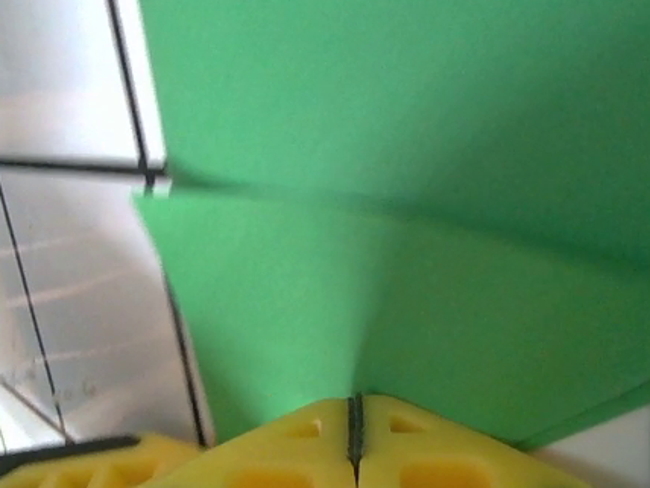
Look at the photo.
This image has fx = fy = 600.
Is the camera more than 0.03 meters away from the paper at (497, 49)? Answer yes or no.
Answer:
Yes
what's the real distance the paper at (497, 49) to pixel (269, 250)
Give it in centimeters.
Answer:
5.2 centimeters
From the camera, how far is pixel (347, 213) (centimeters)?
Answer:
8.6 centimeters
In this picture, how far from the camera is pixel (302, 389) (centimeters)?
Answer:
10.7 centimeters
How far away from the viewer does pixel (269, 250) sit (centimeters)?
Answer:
10.1 centimeters
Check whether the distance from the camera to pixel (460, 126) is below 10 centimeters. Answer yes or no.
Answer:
Yes
